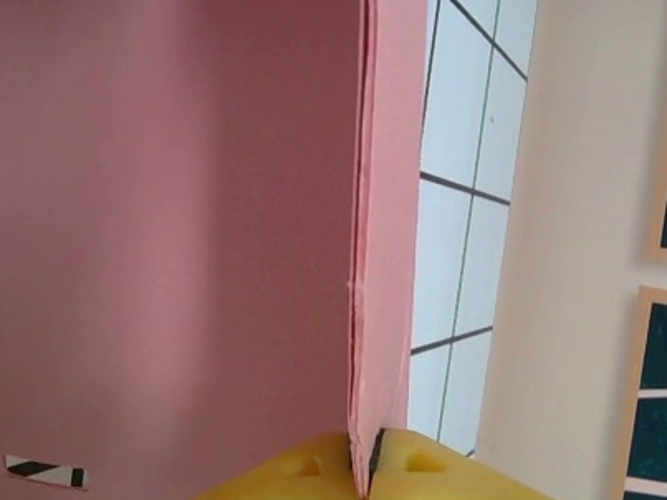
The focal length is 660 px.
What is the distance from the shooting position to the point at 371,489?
0.241ft

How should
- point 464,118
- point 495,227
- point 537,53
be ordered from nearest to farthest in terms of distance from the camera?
1. point 464,118
2. point 495,227
3. point 537,53

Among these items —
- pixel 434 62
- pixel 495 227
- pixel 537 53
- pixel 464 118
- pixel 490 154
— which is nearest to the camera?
pixel 434 62

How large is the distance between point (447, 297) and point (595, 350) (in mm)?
181

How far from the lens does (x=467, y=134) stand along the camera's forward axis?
0.409m

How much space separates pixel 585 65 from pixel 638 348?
0.762ft

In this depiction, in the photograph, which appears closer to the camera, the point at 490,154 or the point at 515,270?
the point at 490,154

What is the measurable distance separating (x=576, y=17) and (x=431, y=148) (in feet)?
0.873

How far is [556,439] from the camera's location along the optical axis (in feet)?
1.752

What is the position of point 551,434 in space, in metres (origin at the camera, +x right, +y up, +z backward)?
(0.180, -0.151, -0.536)

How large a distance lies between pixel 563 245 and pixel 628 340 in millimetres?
89

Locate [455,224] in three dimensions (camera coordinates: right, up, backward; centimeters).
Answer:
(7.8, 1.6, -41.3)

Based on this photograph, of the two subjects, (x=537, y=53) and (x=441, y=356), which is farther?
(x=537, y=53)

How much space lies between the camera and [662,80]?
50.2 cm

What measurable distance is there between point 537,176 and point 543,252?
0.209 ft

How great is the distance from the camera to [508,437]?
0.551 m

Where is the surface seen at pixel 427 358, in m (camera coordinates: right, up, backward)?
(0.058, -0.066, -0.400)

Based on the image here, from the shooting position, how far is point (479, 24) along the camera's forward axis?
39.9 cm

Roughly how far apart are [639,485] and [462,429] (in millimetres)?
152

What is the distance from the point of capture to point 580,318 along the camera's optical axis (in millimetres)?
527

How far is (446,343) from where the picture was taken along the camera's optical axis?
0.425 meters

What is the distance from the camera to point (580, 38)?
1.740 feet
